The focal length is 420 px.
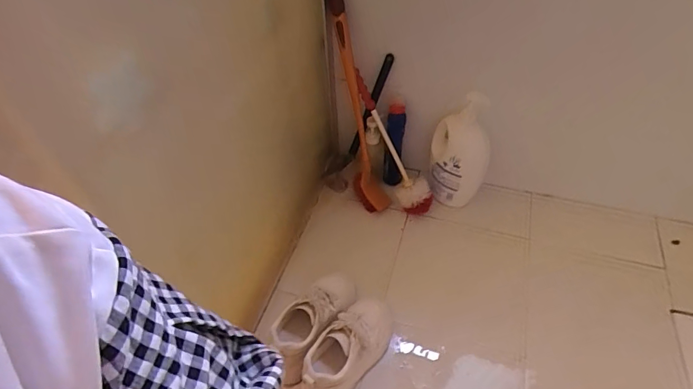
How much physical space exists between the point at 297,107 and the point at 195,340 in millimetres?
718

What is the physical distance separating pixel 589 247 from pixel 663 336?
233 millimetres

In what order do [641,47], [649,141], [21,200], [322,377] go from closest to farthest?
[21,200] < [322,377] < [641,47] < [649,141]

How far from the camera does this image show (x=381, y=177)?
1.108m

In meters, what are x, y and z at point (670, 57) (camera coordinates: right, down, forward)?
(0.660, -0.279, 0.849)

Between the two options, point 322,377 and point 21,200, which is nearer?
point 21,200

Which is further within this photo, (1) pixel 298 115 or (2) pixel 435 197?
(2) pixel 435 197

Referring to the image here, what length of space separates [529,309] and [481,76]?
1.802 feet

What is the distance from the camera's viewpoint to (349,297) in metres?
0.883

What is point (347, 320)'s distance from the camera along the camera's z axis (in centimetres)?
78.8

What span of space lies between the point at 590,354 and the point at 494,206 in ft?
1.269

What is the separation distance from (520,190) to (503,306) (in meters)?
0.324

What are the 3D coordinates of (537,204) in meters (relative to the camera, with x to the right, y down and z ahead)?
(0.489, 0.026, 1.074)

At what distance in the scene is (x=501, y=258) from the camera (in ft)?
3.303

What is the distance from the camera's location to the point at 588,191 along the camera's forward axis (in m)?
1.085

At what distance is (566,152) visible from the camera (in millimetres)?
1042

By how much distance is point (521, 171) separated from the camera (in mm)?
1074

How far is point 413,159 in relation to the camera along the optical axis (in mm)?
1282

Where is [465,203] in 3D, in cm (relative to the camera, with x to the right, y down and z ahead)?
(30.5, 2.2, 108.1)

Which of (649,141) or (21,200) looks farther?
(649,141)

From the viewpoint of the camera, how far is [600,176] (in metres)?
1.055

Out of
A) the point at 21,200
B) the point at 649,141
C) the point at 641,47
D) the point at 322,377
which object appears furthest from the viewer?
the point at 649,141

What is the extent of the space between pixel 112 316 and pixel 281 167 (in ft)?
2.229
